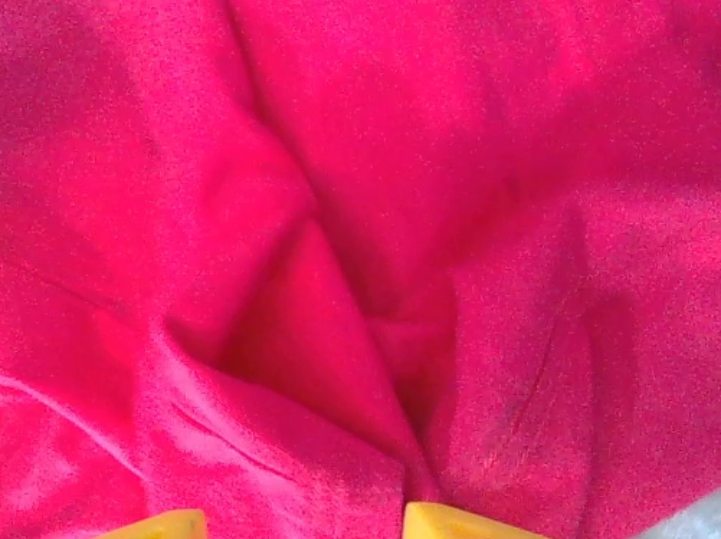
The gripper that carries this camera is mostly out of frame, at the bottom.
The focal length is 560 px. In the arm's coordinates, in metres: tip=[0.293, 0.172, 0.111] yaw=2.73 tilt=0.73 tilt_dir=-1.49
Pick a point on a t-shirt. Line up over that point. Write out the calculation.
T-shirt: pixel (443, 148)
Where the gripper would land: (387, 496)
Error right in the picture ≈ 0.018 m
Error up in the picture ≈ 0.099 m
Picture right, in the arm's axes = (cos(yaw), sin(yaw)) = (cos(2.73), sin(2.73)) = (-0.916, 0.400)
Picture up, in the arm's axes = (-sin(yaw), cos(yaw)) = (-0.400, -0.916)
Move = error right * picture right + error up * picture up = 0.018 * (-0.916, 0.400) + 0.099 * (-0.400, -0.916) = (-0.056, -0.083) m
New position = tip + move = (0.293, 0.172) + (-0.056, -0.083) = (0.237, 0.089) m
Distance to move = sqrt((-0.056)^2 + (-0.083)^2) = 0.100 m
Lined up before the move (within 0.02 m)? 0.100 >= 0.02, so no
